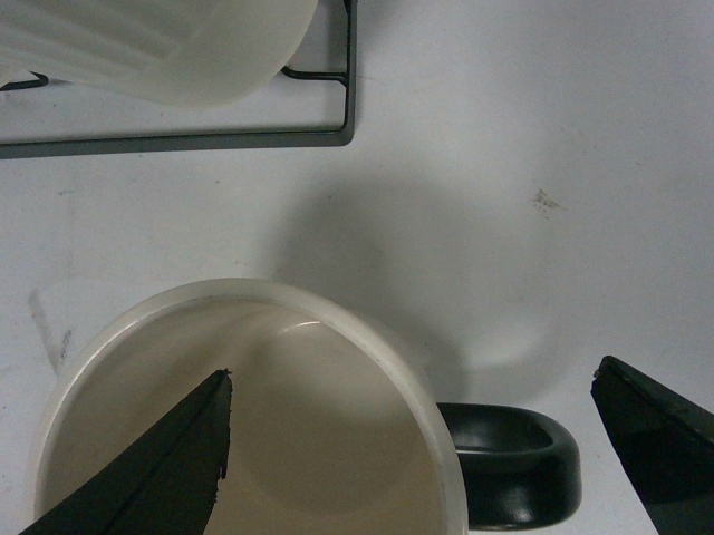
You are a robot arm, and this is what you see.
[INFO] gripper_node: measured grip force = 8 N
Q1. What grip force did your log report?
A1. 8 N

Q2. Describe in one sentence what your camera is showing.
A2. Two dark gripper fingers are positioned around the side of an open mug on a scuffed white surface, with a ribbed white object on a dark wire rack nearby.

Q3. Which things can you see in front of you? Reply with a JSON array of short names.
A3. ["mug", "wire rack", "ribbed white object", "white surface", "gripper fingers"]

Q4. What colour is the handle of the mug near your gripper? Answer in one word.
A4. Black

Q5. I need the approach-axis distance from the fingertips to the rack at column 224, row 140. No need to be exact. Don't use digits.
A5. One hundred sixteen millimetres.

